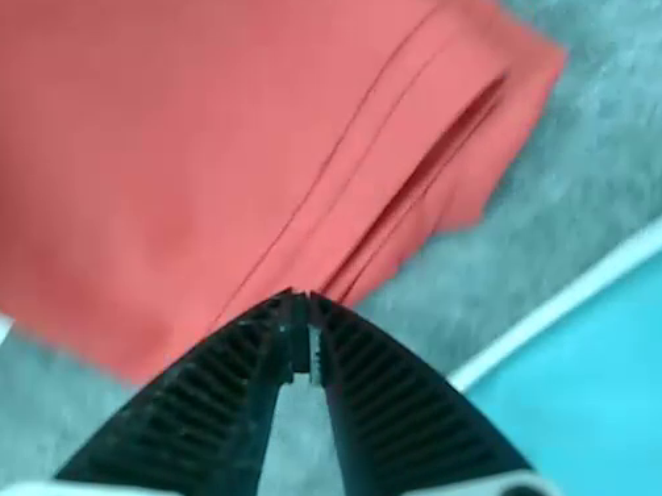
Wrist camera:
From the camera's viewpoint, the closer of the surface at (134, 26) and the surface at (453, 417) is the surface at (453, 417).
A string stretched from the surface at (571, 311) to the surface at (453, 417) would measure 3.8 inches.
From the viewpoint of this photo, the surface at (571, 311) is 6.9 inches away.
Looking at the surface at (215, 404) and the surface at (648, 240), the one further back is the surface at (648, 240).
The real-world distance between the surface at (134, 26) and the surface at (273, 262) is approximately 3.0 inches.
